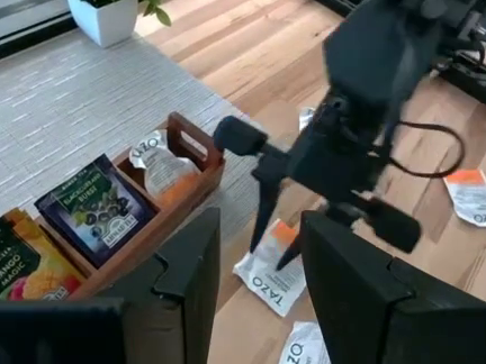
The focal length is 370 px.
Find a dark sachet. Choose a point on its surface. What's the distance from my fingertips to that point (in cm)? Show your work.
Where the fingertips would meet: at (268, 228), depth ≈ 11.0 cm
Dark sachet: at (95, 208), depth ≈ 30.8 cm
Ahead = object depth − fingertip depth = 30.8 − 11.0 = 19.8 cm
Right of the fingertips ≈ -12.8 cm
Down from the fingertips ≈ 1.8 cm
Straight-line distance = √(ahead² + right² + down²) = √(19.8² + (-12.8)² + 1.8²) = 23.6 cm
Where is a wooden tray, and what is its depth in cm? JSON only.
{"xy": [190, 143], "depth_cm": 36.6}
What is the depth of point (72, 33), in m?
0.509
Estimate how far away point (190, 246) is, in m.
0.078
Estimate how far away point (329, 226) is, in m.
0.093
